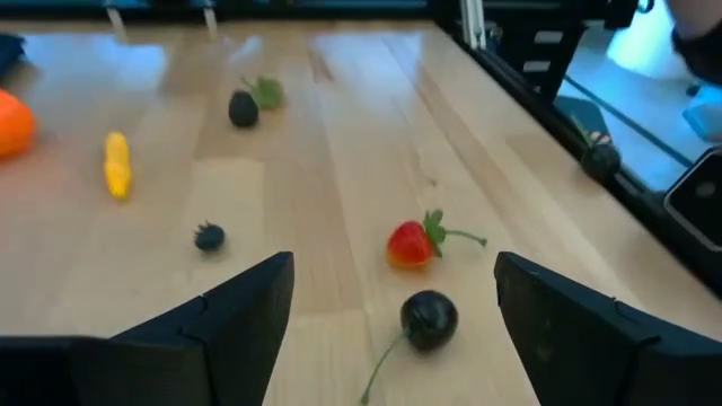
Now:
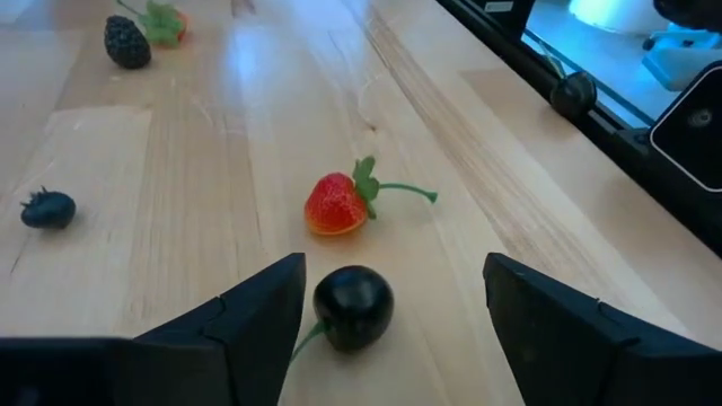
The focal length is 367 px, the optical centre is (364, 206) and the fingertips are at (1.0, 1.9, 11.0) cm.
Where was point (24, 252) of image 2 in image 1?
[193, 265]
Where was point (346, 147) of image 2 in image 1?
[413, 198]
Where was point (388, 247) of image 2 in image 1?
[451, 279]
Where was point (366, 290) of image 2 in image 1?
[438, 308]
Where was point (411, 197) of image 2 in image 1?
[467, 242]
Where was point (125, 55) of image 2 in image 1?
[243, 119]
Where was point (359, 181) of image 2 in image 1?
[429, 228]
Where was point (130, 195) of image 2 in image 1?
[257, 228]
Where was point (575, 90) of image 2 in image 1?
[602, 157]
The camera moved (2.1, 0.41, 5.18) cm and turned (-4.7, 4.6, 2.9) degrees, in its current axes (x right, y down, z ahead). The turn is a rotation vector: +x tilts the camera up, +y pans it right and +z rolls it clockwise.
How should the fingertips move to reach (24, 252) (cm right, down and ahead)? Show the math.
Match in image 1: (193, 265)
Lens distortion: small
Corrected for the turn = (193, 265) rotated by (4.7, -4.6, -2.9) degrees = (160, 246)
Parallax in x = 160 - 24 = 136 px
Pixels from centre = 160 - 364 = -204 px
Depth = (focal length * move right - pixels from centre * move ahead) / parallax = (367 * 2.1 - (-204) * 5.18) / 136 = (770.7 - (-1056.72)) / 136 = 1827.42 / 136 = 13.4 cm
Right of the camera: about -12.6 cm
Down from the camera: about 1.7 cm
From the fingertips = (right, down, depth) - fingertips = (-12.6, 1.7, 13.4) - (1.0, 1.9, 11.0) = (-13.6, -0.2, 2.4) cm
Is that point where the fingertips would close? no
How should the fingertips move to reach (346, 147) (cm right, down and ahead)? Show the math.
Match in image 1: (413, 198)
Lens distortion: small
Corrected for the turn = (413, 198) rotated by (4.7, -4.6, -2.9) degrees = (382, 166)
Parallax in x = 382 - 346 = 36 px
Pixels from centre = 382 - 364 = 18 px
Depth = (focal length * move right - pixels from centre * move ahead) / parallax = (367 * 2.1 - 18 * 5.18) / 36 = (770.7 - 93.24) / 36 = 677.46 / 36 = 18.8 cm
Right of the camera = (x - centre x) * depth / focal length = (346 - 364) * 18.8 / 367 = -0.9 cm
Down from the camera = (y - centre y) * depth / focal length = (147 - 206) * 18.8 / 367 = -3.0 cm
From the fingertips = (right, down, depth) - fingertips = (-0.9, -3.0, 18.8) - (1.0, 1.9, 11.0) = (-1.9, -4.9, 7.8) cm
Is that point where the fingertips would close? no
